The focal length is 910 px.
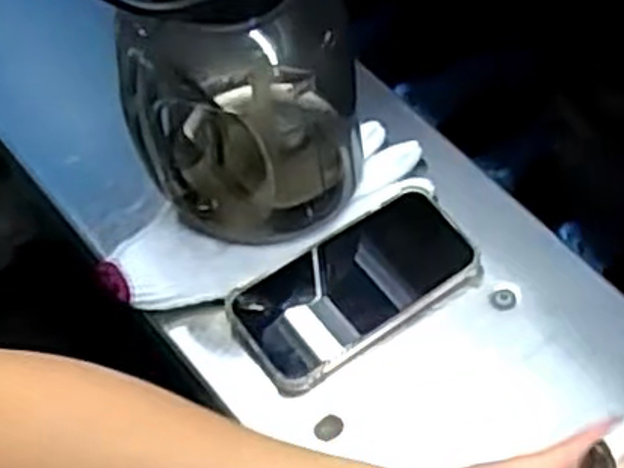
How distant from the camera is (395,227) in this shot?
669 mm

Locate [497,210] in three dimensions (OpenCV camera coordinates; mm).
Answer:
(117, -14, 558)

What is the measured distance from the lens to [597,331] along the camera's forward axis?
1.651ft

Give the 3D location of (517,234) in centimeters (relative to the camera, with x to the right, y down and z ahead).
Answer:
(12.7, 0.1, 54.8)

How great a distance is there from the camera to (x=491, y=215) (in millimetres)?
557

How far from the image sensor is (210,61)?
18.02 inches

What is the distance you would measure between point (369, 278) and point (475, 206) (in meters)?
0.142

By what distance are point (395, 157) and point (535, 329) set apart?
0.454 feet

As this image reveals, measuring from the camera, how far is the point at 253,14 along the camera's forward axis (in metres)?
0.429

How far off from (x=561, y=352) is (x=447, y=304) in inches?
2.87

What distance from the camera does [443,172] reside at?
57.4 centimetres

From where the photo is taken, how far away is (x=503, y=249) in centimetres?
54.4

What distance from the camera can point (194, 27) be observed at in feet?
1.438

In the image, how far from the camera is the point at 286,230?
0.548 m

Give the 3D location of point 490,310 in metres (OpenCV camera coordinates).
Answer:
(0.106, 0.046, 0.530)
